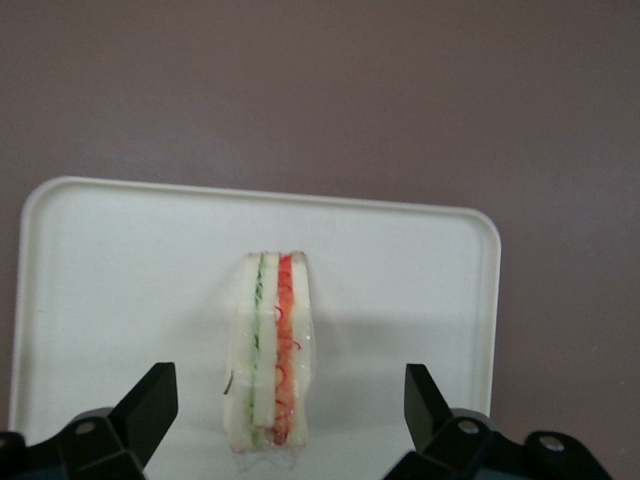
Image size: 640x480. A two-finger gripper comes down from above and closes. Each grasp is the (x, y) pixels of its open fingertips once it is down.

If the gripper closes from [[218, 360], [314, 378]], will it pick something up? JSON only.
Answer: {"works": true}

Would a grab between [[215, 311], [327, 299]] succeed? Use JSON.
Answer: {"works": true}

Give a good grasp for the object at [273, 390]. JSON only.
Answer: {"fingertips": [[216, 341], [323, 346]]}

